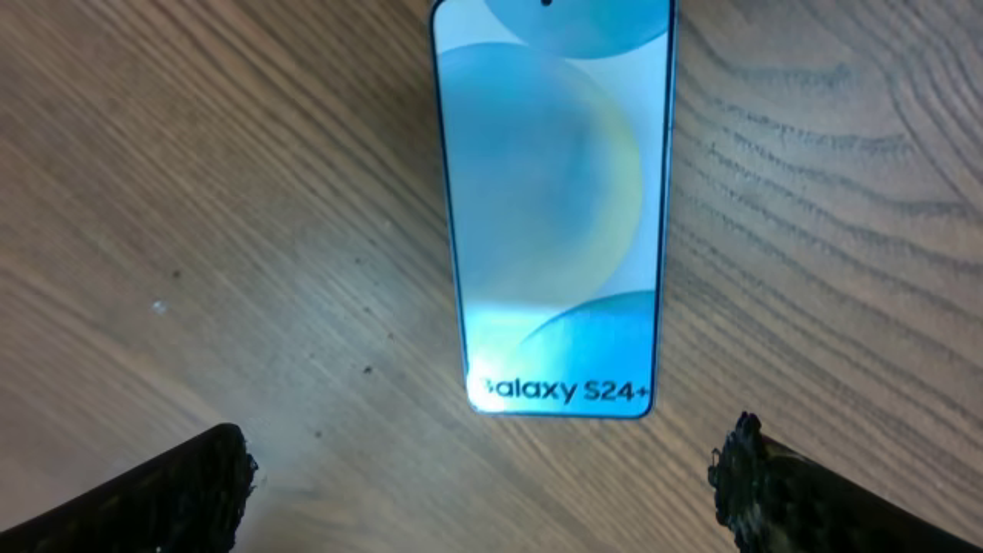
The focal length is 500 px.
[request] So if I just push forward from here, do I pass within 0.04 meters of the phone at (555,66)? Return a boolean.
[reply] false
